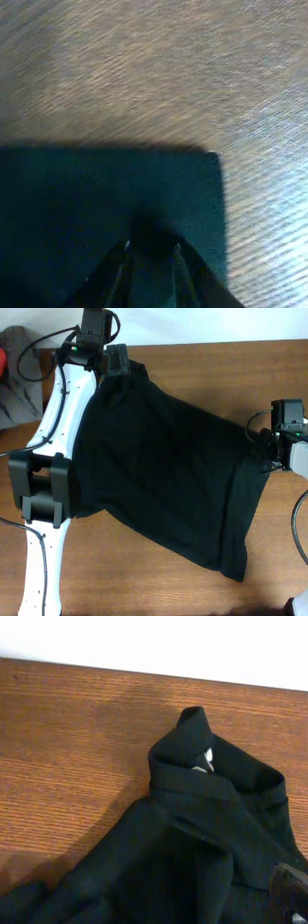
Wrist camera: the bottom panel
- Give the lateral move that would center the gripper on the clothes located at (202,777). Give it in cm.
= right by 5.1
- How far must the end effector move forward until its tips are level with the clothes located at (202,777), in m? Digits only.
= 0.113
